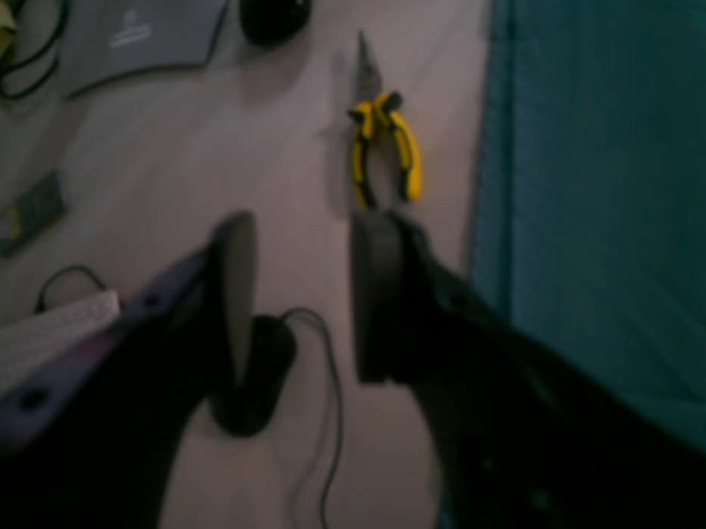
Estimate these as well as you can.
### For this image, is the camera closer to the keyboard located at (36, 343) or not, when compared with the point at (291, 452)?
No

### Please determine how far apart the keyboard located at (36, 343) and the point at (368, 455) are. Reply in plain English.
It comes to 40.6 centimetres.

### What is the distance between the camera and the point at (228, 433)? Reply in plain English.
34.1 centimetres or so.

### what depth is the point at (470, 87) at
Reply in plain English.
Estimated at 33.4 centimetres.

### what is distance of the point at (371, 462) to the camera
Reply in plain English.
The camera is 30.6 centimetres from the point at (371, 462).

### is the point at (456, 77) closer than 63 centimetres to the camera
Yes

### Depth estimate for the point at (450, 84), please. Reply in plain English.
Roughly 34.1 centimetres.

